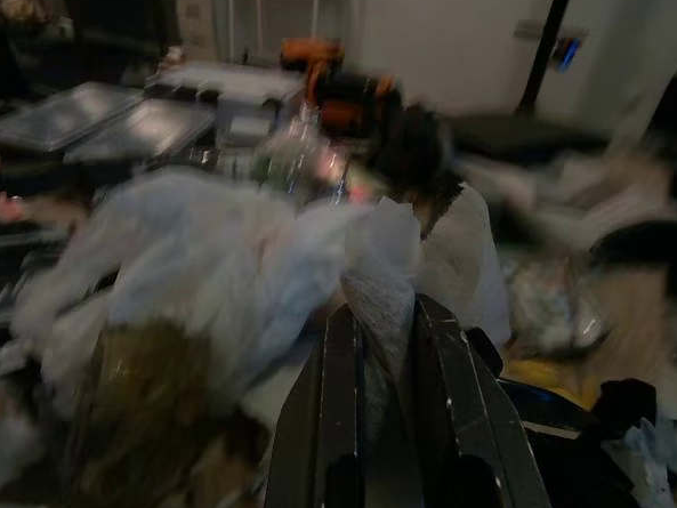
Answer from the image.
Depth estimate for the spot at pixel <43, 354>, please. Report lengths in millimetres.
222 mm
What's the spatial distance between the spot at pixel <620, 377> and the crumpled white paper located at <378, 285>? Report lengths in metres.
0.284 m
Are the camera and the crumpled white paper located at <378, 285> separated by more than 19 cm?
Nope
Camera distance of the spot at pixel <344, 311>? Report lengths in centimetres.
9.5 cm
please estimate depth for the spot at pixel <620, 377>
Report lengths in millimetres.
300 mm
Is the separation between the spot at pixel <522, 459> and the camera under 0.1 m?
Yep
